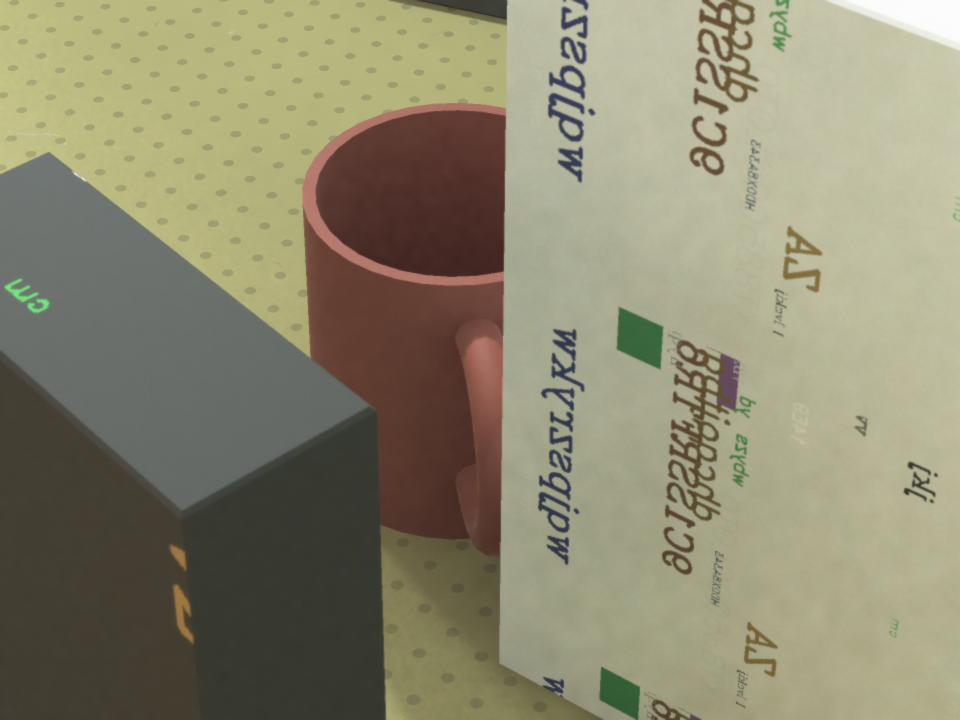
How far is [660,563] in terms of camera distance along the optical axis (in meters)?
0.519

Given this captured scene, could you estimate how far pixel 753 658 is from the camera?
517mm

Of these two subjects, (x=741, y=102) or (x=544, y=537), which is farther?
(x=544, y=537)

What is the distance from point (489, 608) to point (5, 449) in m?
0.204

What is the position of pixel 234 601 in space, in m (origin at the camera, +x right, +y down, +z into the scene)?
(-0.036, 0.035, 0.378)

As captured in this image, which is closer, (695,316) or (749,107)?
(749,107)

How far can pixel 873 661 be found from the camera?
1.627 ft

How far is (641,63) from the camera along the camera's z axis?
44.9 cm

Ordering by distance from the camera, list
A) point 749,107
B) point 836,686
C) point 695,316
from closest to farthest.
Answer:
point 749,107, point 695,316, point 836,686

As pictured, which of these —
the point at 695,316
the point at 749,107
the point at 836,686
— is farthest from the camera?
the point at 836,686

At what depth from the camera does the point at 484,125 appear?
1.986 ft

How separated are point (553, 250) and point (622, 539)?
68 millimetres

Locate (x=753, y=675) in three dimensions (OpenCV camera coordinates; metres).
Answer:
(0.055, 0.064, 0.520)

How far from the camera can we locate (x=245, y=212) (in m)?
0.699

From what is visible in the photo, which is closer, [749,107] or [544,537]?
[749,107]

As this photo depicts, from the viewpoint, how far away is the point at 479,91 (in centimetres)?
74.3

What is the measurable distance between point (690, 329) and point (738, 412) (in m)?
0.018

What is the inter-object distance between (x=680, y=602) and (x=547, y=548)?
0.033 metres

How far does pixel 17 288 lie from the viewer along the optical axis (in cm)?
39.8

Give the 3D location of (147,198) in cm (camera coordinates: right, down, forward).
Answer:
(-9.1, -4.4, 70.3)

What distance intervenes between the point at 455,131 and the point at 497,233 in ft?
0.101

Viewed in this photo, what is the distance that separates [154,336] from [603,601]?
0.570 feet

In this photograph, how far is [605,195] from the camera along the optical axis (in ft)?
1.548
